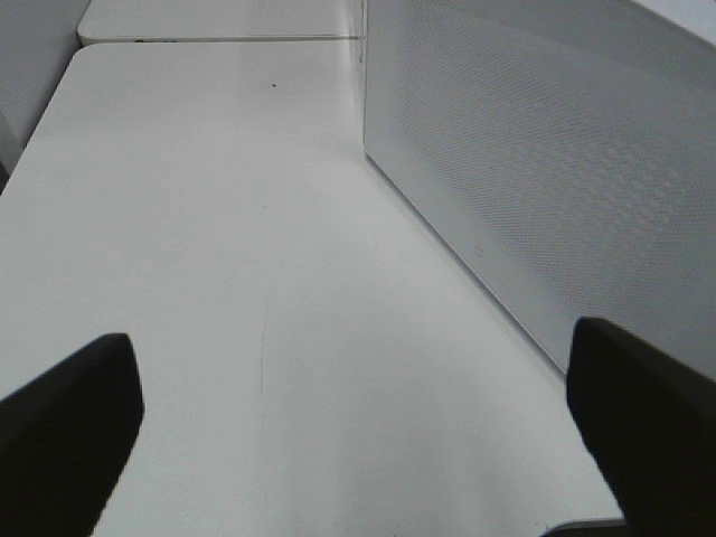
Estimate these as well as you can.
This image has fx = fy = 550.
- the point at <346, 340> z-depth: 16 inches
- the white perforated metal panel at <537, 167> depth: 13 inches
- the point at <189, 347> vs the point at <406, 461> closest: the point at <406, 461>
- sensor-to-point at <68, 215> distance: 19 inches
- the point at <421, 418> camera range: 14 inches
